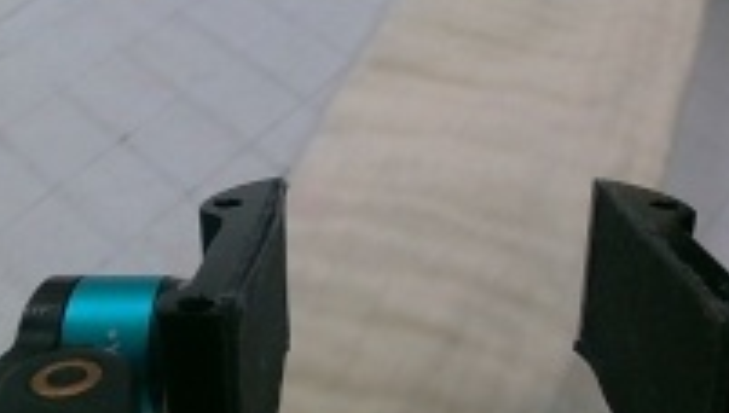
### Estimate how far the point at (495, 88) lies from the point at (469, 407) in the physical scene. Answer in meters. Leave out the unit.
0.089

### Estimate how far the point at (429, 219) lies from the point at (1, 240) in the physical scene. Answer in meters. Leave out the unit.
0.096

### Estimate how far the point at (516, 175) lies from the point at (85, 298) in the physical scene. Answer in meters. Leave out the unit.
0.132

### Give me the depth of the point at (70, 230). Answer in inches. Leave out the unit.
6.9

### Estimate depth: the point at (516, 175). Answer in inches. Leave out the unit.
7.6

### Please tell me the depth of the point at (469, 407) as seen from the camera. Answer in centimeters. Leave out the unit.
15.9

